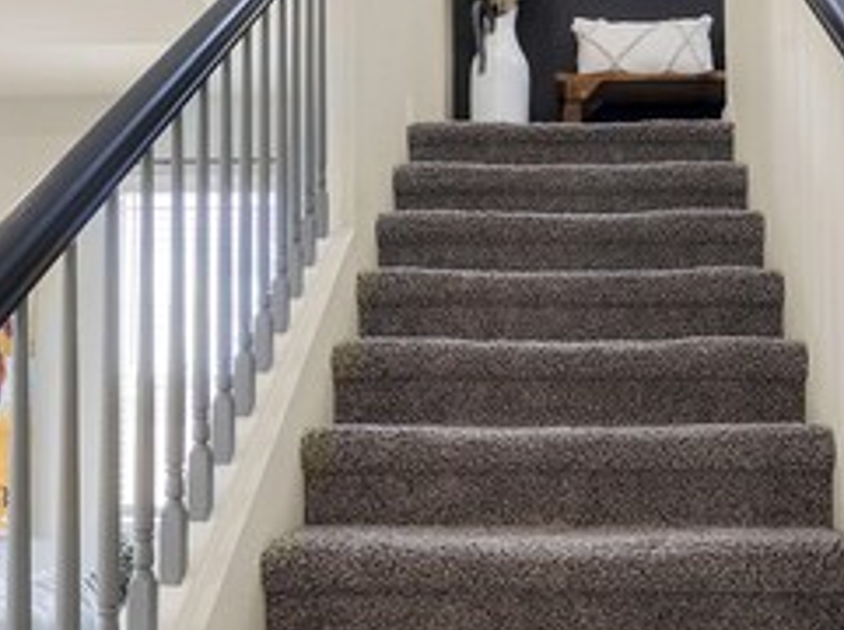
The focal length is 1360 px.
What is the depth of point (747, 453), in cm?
230.1
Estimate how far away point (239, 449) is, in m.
2.123
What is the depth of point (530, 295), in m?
2.755
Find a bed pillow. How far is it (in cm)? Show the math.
Location: (646, 47)
Edges: (576, 47), (712, 47)
Size in pixels = 712 - 576 = 136 px
True size ≈ 44.0 cm
Distance = focal length · true size / size in pixels = 1360 · 44.0 / 136 = 440.0 cm
